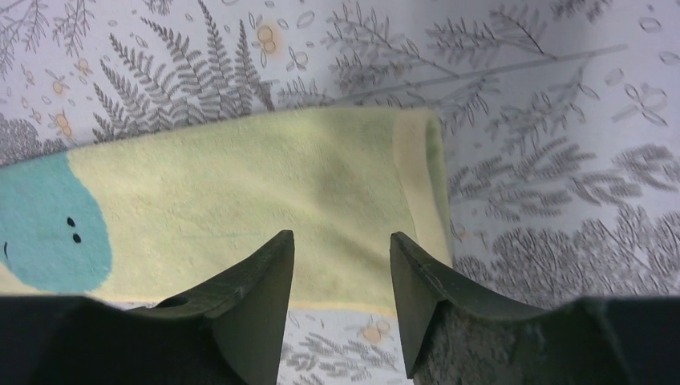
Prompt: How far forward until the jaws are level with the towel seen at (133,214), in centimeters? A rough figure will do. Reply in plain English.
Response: Roughly 7 cm.

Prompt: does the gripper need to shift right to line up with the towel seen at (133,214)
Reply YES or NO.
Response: NO

